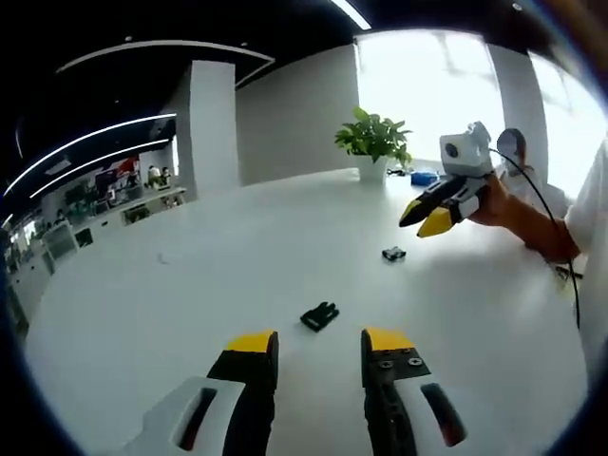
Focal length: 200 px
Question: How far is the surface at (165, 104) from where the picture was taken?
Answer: 213.5 centimetres.

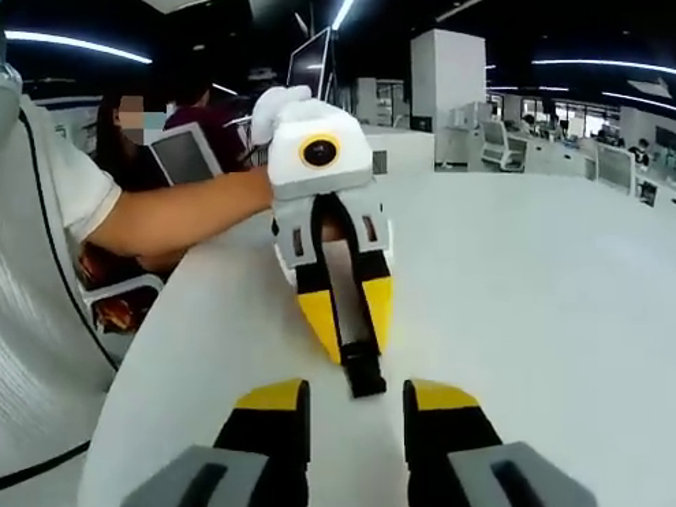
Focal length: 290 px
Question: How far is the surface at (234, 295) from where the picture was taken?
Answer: 25.3 centimetres.

